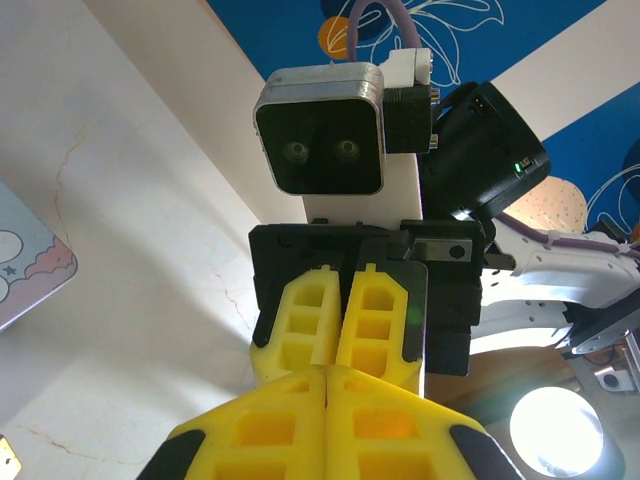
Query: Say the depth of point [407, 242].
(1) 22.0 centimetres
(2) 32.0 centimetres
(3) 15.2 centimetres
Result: 3
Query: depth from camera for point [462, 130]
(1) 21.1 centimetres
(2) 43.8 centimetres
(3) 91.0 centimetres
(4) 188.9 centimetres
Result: 1
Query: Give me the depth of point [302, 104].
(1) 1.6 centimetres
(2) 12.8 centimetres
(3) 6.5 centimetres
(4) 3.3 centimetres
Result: 2
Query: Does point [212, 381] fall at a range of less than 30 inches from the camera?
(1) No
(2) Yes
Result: 2
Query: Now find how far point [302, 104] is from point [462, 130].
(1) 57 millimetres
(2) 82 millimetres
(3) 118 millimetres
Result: 3
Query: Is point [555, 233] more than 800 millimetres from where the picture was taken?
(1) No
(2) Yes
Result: 1
